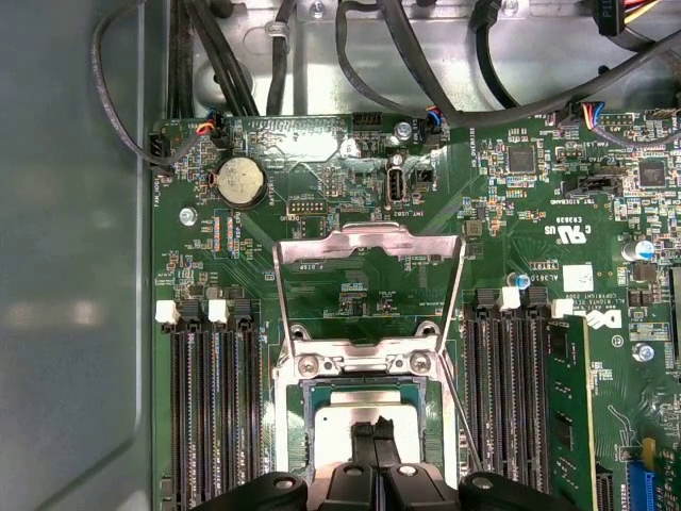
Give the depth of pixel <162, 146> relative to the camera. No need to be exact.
Pixel <162, 146> lies at roughly 18cm from the camera.

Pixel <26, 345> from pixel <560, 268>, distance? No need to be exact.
The distance separating pixel <26, 345> and pixel <560, 268> is roughly 19cm.

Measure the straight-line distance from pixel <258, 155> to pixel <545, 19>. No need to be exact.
The distance of pixel <258, 155> from pixel <545, 19> is about 15cm.

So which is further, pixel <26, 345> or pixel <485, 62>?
Of pixel <26, 345> and pixel <485, 62>, the one farther from the camera is pixel <485, 62>.

